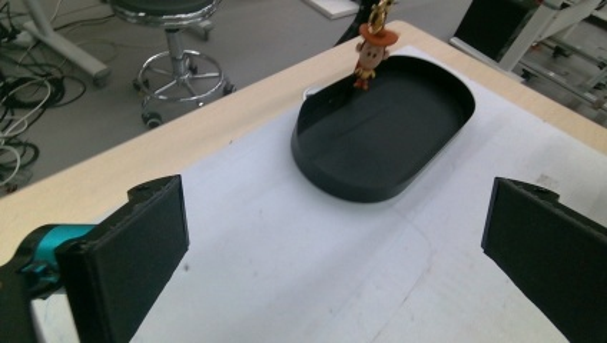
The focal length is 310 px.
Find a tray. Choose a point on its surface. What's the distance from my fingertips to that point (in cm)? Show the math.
Where the fingertips would meet: pixel (330, 192), depth ≈ 11.4 cm
Tray: pixel (358, 192), depth ≈ 31.3 cm
Forward = object depth - fingertip depth = 31.3 - 11.4 = 19.9 cm
Right of the fingertips ≈ 4.6 cm
Down from the fingertips ≈ 1.3 cm
Total distance = √(forward² + right² + down²) = √(19.9² + 4.6² + 1.3²) = 20.5 cm
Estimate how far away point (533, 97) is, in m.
0.549
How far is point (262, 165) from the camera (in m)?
0.343
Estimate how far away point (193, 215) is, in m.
0.293
